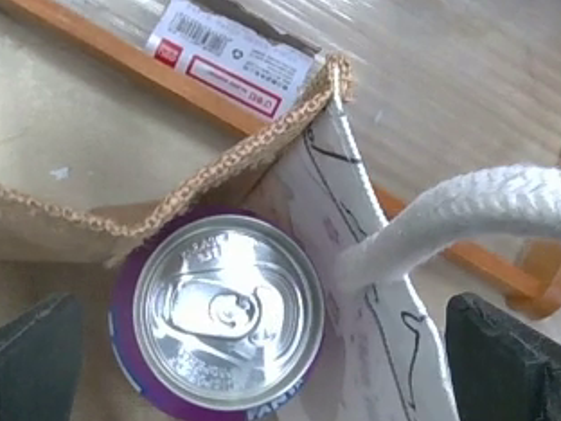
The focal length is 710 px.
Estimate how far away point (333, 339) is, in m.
0.224
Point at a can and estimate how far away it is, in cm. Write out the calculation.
Location: (218, 303)
Endpoints: (135, 385), (304, 254)
Span in the image = √((304 - 135)² + (385 - 254)²) = 214 px
Actual span ≈ 6.0 cm
Depth = focal length · actual span / span in the image = 710 · 6.0 / 214 = 19.9 cm
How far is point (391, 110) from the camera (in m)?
0.344
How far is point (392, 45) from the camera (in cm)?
35.0
